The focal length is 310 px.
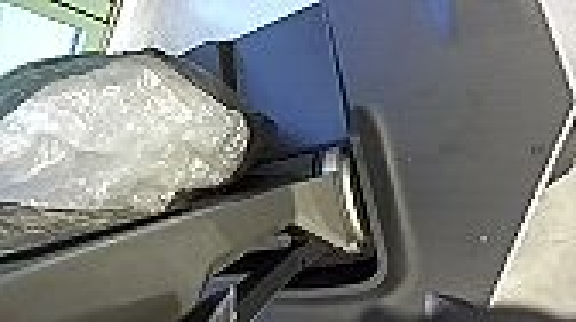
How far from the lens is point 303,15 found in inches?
19.26

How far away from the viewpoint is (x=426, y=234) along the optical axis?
0.34 meters

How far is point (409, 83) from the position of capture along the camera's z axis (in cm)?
37.5

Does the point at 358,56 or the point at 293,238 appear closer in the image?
the point at 293,238

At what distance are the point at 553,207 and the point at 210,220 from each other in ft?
1.99

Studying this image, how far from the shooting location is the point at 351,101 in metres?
0.40

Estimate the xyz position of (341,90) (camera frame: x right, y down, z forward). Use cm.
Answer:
(7.3, -9.5, 41.7)

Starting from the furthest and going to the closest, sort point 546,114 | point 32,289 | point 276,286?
point 546,114
point 276,286
point 32,289

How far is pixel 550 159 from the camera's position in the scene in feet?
1.02

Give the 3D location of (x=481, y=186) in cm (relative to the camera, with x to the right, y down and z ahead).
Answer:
(21.0, 2.8, 33.4)

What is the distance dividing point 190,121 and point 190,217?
0.11m

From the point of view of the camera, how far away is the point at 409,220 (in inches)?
13.84

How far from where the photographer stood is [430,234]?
34.4 cm

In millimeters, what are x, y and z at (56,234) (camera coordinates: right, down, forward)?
(-144, 46, 193)

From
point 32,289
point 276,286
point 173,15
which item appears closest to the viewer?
point 32,289

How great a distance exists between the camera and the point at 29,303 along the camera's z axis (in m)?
0.10

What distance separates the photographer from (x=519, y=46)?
0.33 meters

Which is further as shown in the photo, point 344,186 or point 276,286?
point 344,186

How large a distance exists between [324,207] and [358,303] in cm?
14.3

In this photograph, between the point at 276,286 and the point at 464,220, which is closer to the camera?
the point at 276,286

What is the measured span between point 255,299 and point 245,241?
0.04 meters

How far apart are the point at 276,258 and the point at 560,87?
0.33m

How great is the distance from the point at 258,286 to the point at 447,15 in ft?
1.20
